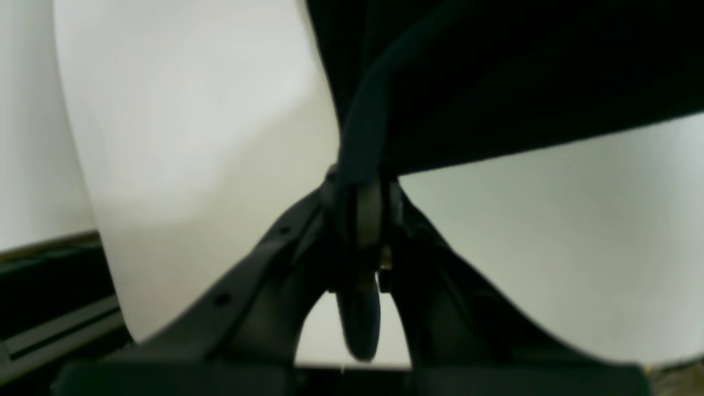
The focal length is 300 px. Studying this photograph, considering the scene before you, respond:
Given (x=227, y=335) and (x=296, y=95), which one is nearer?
(x=227, y=335)

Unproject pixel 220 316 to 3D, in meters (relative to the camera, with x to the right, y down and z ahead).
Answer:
(-0.027, 0.022, 0.057)

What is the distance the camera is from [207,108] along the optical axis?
239 mm

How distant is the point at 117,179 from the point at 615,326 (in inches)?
15.67

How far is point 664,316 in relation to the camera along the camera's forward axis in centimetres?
15.3

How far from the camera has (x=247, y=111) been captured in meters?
0.23

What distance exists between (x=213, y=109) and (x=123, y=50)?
10.8cm

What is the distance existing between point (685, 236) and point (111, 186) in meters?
0.42

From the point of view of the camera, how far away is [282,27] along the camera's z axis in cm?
20.6

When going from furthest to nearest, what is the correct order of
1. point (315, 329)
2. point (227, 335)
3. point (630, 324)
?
point (315, 329), point (630, 324), point (227, 335)

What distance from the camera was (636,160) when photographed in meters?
0.15

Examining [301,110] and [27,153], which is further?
[27,153]

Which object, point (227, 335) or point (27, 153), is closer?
point (227, 335)

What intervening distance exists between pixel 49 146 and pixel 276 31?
41.4 centimetres

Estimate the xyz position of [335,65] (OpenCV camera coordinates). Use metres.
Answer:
(-0.014, -0.086, 0.190)

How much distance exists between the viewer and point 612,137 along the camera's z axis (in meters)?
0.15

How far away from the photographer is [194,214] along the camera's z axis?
10.24 inches

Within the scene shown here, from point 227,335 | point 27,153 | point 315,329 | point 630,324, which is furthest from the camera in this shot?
point 27,153

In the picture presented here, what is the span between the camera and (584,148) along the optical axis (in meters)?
0.16

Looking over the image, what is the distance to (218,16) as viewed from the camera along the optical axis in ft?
0.73

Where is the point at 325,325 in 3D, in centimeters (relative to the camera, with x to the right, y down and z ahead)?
(-2.5, 9.7, 23.2)

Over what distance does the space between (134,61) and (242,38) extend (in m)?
0.11

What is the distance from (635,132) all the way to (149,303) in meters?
0.40
